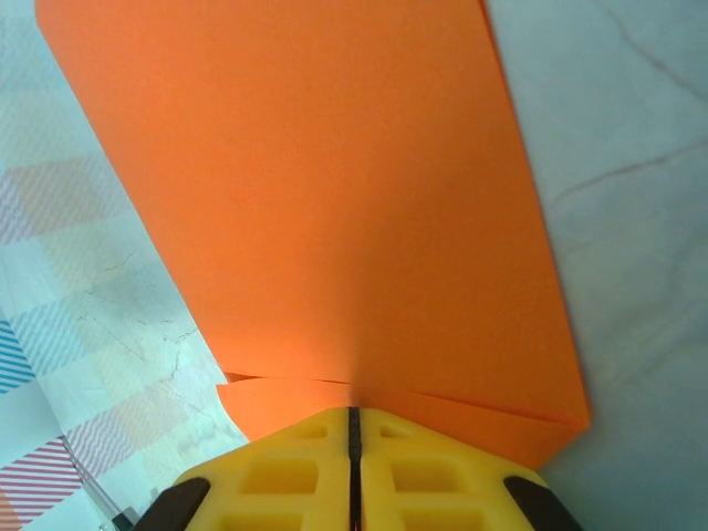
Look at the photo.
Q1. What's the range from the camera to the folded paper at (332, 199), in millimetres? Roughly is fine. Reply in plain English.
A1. The depth is 75 mm.

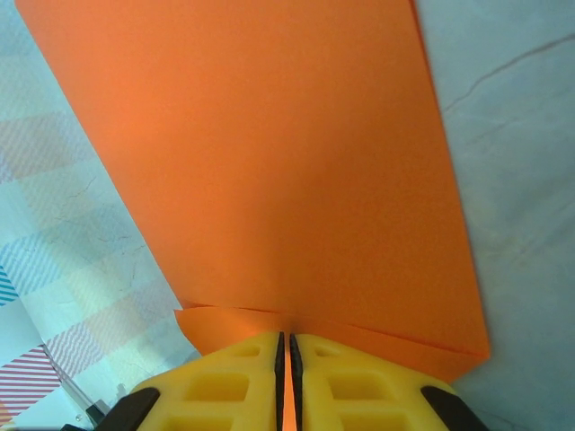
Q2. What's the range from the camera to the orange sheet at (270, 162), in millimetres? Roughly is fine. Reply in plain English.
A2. The depth is 79 mm.

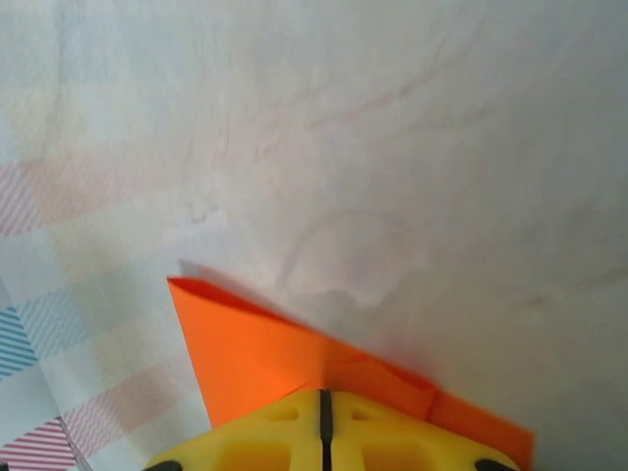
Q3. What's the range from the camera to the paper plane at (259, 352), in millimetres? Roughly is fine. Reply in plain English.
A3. The depth is 103 mm.

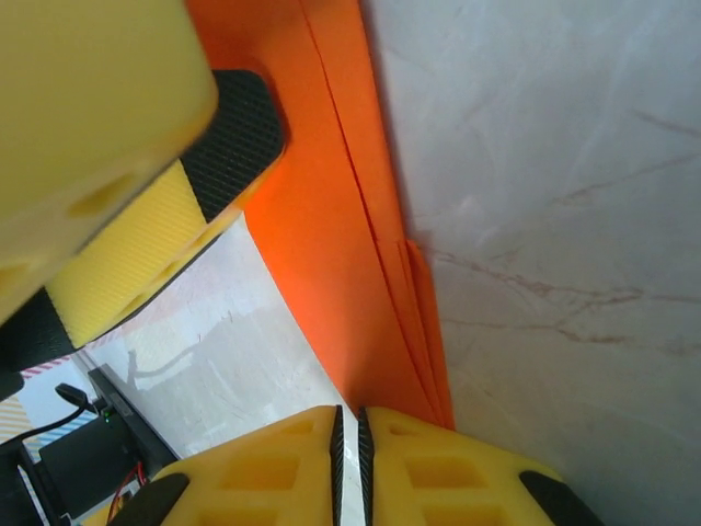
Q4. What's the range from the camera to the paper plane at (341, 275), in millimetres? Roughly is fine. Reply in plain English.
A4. The depth is 80 mm.

